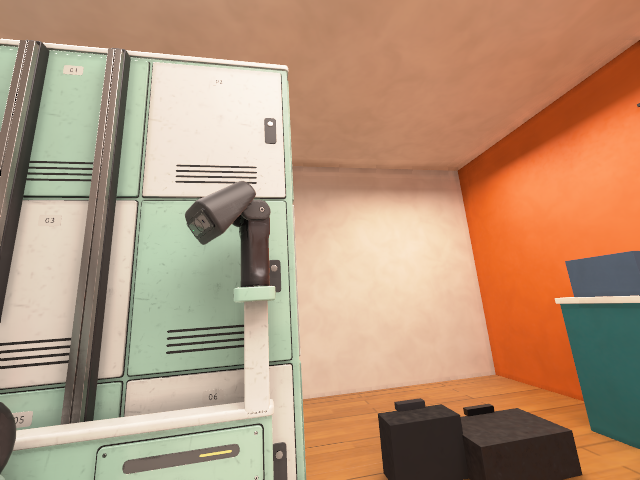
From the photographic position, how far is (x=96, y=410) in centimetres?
41.9

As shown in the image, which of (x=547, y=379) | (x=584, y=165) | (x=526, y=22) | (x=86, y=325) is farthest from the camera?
(x=547, y=379)

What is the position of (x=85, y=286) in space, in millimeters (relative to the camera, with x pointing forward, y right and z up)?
(427, -360, -71)

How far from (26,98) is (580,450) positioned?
3445 mm

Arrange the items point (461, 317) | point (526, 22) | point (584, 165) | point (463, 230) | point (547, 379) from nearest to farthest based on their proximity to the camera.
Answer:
point (526, 22) < point (584, 165) < point (547, 379) < point (461, 317) < point (463, 230)

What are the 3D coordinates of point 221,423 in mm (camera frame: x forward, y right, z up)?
(392, -139, -259)

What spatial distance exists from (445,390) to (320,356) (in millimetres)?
1654

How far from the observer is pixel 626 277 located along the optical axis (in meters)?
2.130

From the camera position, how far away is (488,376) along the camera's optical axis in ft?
13.256

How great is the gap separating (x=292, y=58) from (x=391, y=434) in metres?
2.999

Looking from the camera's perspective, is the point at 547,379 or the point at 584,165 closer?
the point at 584,165

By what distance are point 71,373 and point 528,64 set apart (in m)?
3.741

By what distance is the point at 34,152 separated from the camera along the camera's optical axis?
48.7 cm

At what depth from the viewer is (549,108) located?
3244 mm

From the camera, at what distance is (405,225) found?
440.6 centimetres

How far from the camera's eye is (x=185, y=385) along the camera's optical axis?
0.447m

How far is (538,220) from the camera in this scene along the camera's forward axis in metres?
3.405

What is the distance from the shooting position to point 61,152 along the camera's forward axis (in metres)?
0.495

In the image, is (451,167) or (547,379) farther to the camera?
(451,167)

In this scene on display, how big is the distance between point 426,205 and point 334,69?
275.8 centimetres

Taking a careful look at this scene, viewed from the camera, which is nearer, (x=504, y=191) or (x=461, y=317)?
(x=504, y=191)

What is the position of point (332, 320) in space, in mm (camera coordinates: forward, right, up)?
(3869, 174, -1121)

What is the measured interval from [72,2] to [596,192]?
15.398 feet
